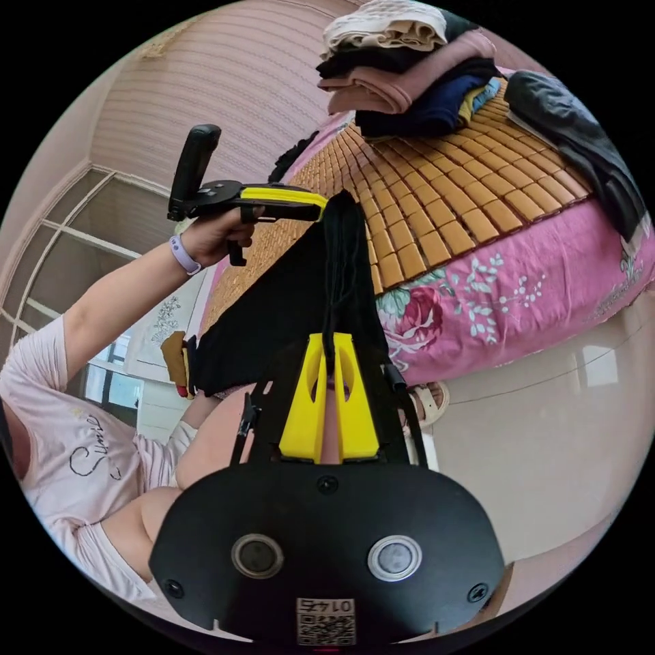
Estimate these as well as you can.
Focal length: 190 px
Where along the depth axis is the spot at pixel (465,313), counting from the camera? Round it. About 6 in.
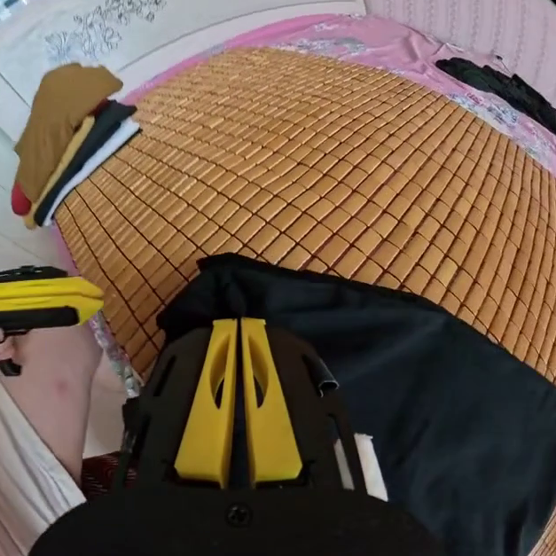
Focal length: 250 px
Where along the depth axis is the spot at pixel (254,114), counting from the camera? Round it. About 19 in.
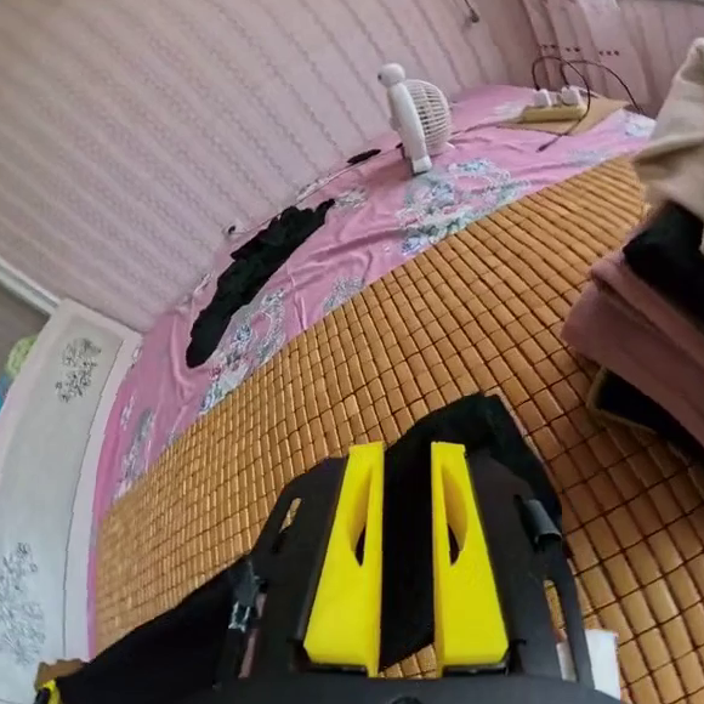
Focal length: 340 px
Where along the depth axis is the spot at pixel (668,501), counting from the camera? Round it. About 9 in.
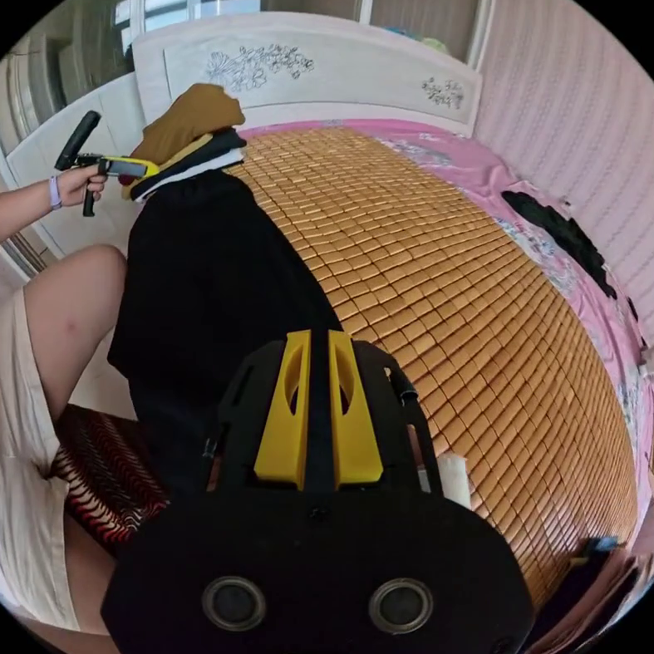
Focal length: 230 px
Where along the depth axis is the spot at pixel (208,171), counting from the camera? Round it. About 20 in.
